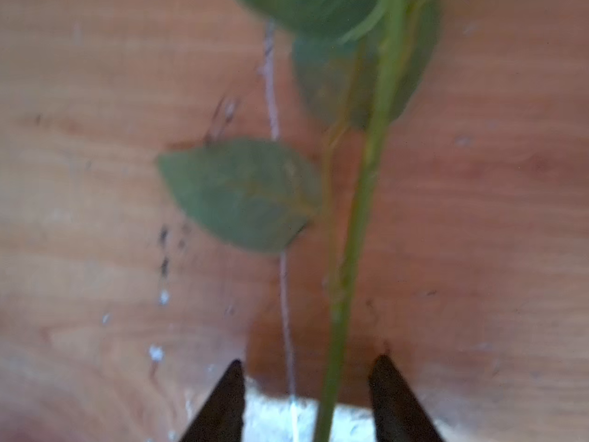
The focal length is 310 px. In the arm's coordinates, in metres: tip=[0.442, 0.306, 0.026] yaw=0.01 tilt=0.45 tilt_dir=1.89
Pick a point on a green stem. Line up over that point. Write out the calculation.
Green stem: pixel (357, 215)
Where the gripper would land: (309, 363)
Error right in the image ~ 0.014 m
Error up in the image ~ 0.045 m
Image right, in the arm's axes = (cos(yaw), sin(yaw)) = (cos(0.01), sin(0.01)) = (1.000, 0.010)
Image up, in the arm's axes = (-sin(yaw), cos(yaw)) = (-0.010, 1.000)
Move = error right * image right + error up * image up = 0.014 * (1.000, 0.010) + 0.045 * (-0.010, 1.000) = (0.014, 0.045) m
Goal = tip + move = (0.442, 0.306) + (0.014, 0.045) = (0.456, 0.351) m
Distance to move = sqrt(0.014**2 + 0.045**2) = 0.047 m
Lined up to begin with (within 0.02 m)? 0.047 >= 0.02, so no
